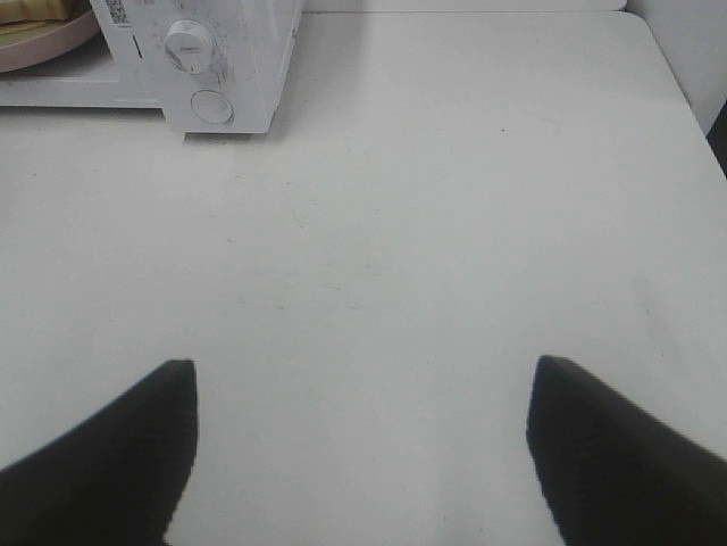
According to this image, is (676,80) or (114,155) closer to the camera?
(114,155)

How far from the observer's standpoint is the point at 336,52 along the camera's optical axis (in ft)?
2.089

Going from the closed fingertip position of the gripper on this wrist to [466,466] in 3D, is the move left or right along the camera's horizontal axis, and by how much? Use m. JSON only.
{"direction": "right", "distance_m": 0.062}

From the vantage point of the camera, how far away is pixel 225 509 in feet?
1.095

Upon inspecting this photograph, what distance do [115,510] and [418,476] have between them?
0.933ft

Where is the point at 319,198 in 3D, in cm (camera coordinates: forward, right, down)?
(49.1, -3.8, -4.6)

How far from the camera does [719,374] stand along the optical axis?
37.7 centimetres

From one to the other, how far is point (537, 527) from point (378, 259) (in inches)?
8.32

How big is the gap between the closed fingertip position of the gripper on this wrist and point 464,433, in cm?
25.7

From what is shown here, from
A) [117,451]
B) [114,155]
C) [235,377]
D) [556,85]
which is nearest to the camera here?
[117,451]

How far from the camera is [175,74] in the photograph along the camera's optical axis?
18.85 inches

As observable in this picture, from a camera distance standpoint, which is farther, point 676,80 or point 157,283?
point 676,80

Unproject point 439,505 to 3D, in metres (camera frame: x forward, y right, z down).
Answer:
(0.330, 0.044, 0.147)

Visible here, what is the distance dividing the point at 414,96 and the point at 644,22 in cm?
30.0

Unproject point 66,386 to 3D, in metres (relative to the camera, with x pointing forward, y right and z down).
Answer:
(0.386, -0.200, 0.090)

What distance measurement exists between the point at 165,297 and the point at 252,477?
156 mm

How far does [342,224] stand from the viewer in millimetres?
471

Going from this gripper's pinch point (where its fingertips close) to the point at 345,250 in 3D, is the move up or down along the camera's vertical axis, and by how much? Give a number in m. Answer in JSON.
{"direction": "up", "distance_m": 0.032}

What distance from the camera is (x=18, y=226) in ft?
1.580

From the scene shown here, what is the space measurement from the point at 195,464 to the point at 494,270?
250 mm

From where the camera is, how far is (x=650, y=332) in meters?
0.398

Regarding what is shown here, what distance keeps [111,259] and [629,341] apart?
393mm

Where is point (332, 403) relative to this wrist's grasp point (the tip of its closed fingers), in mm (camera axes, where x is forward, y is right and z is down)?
(251, -20, 68)

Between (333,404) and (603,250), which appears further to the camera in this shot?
(603,250)

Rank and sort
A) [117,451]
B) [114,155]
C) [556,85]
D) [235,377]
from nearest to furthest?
[117,451], [235,377], [114,155], [556,85]

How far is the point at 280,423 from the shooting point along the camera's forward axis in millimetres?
364

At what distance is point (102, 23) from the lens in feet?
1.470
